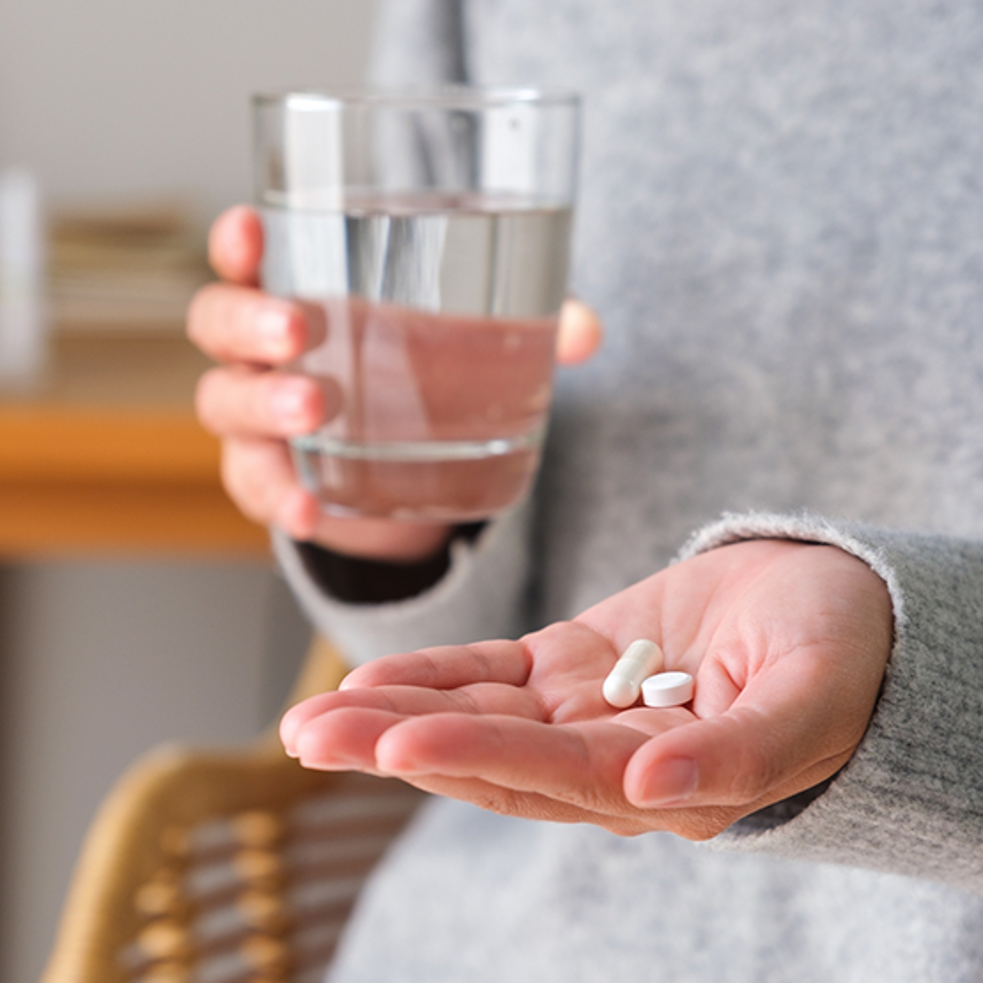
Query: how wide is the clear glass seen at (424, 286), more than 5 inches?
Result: No.
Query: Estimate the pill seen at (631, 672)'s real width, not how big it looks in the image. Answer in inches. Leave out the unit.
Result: 0.3
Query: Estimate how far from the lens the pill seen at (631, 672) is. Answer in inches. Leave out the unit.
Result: 15.4
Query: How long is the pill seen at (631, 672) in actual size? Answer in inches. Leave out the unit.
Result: 0.7
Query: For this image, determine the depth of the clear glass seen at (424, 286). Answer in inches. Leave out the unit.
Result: 18.7
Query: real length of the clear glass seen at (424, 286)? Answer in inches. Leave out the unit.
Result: 4.6
